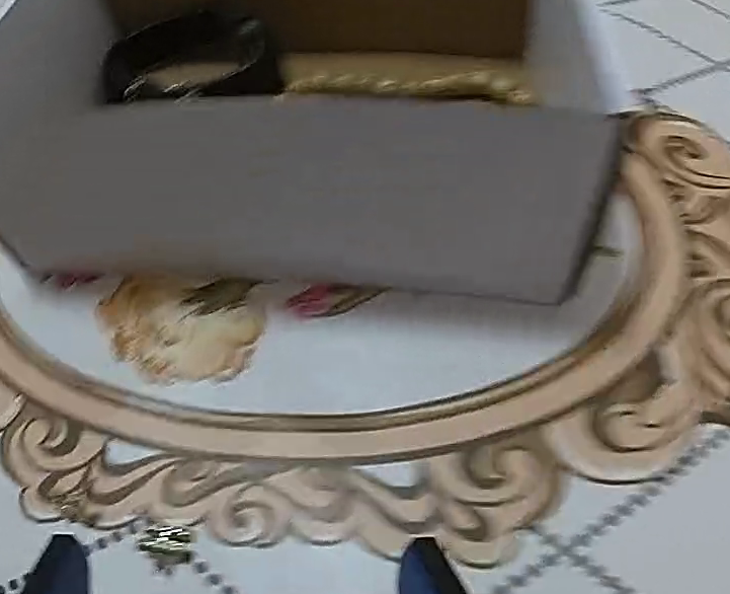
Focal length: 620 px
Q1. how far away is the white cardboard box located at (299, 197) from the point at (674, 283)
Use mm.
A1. 118 millimeters

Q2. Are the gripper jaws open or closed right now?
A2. The gripper is open, with a wide gap between its two tips.

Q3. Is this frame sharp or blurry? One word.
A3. Blurry

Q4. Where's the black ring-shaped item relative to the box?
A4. Inside the box

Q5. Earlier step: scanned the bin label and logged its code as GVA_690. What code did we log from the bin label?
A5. The logged bin label code was GVA_690.

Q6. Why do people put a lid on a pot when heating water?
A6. A lid traps heat and steam, so the water boils faster.

